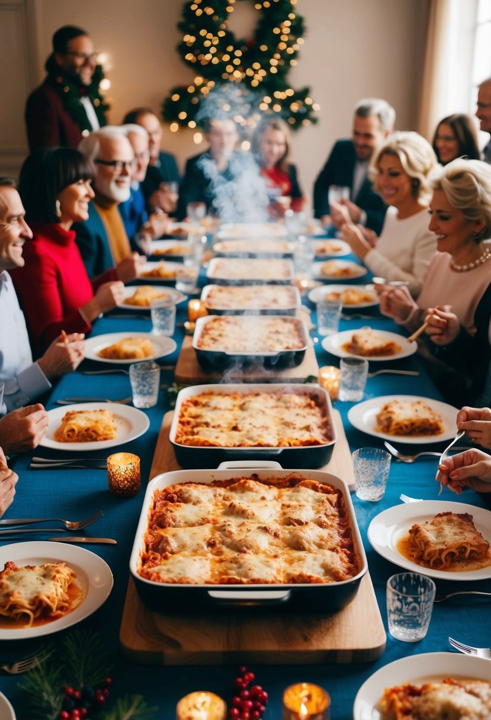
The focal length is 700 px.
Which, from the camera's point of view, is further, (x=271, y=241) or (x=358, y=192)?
(x=358, y=192)

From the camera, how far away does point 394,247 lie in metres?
3.86

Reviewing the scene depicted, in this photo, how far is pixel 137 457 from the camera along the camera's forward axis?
170 cm

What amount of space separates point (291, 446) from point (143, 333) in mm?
1279

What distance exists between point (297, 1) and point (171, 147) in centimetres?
192

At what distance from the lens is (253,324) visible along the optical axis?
8.98ft

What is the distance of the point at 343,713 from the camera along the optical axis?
3.54 ft

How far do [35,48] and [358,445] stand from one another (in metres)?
6.69

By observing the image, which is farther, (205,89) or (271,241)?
(205,89)

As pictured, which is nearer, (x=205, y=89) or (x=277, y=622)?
(x=277, y=622)

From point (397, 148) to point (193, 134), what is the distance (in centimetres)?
422

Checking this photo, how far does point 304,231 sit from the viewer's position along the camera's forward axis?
5.00m

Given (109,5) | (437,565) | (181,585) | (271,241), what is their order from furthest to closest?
(109,5), (271,241), (437,565), (181,585)

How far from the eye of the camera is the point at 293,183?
639 centimetres

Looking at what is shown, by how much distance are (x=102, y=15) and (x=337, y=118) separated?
262 cm

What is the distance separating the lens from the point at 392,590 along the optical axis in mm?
1225

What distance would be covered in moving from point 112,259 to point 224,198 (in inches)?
81.1

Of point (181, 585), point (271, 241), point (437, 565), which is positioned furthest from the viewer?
point (271, 241)

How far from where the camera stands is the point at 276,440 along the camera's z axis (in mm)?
1845

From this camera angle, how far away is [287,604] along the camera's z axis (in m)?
1.22

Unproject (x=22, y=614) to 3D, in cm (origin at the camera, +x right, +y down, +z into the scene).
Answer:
(-40, 45, 124)

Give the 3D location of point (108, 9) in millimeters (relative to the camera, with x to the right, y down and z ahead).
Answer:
(-1383, -3547, 7090)

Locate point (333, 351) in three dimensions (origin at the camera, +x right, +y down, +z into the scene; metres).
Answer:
(0.33, -0.03, 2.63)
